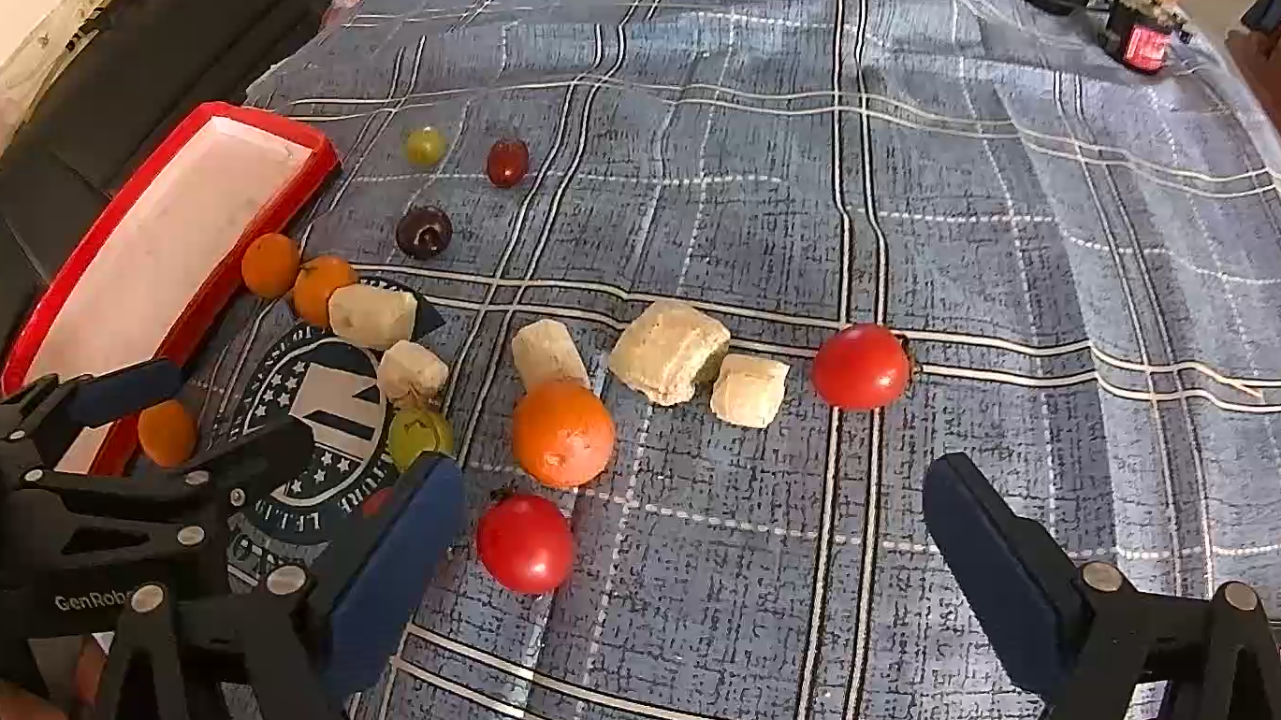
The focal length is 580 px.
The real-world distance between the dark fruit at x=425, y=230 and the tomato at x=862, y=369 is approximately 20.5 centimeters.
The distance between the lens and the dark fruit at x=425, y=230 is 25.4 centimeters.
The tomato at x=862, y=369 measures 3.4 centimeters across.
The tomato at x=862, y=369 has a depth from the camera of 19.2 centimeters.
